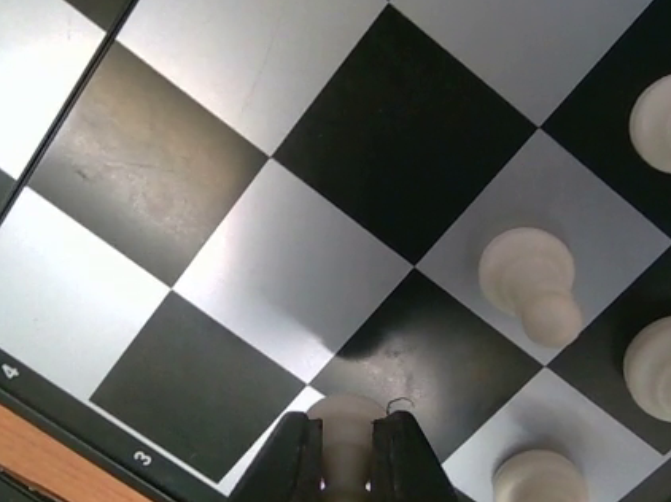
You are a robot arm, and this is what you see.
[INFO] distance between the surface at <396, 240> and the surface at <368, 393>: 3.1 centimeters.
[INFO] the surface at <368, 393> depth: 12.0 centimeters.
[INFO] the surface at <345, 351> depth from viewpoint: 11.7 centimeters.
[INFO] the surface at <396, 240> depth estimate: 10.9 centimeters.
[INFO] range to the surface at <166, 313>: 11.7 centimeters.
